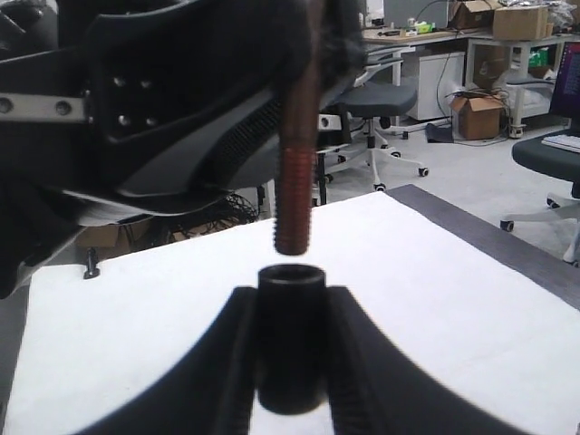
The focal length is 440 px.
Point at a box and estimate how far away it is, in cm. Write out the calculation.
Location: (524, 23)
Edges: (493, 23), (546, 23)
Apparent size = 546 - 493 = 53 px
True size ≈ 35.0 cm
Distance from the camera = focal length · true size / apparent size = 440 · 35.0 / 53 = 290.6 cm
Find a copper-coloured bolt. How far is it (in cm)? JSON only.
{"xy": [299, 127], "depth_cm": 10.1}
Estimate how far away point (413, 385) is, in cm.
7.3
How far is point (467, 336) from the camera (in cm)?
48.2
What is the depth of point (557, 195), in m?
2.327
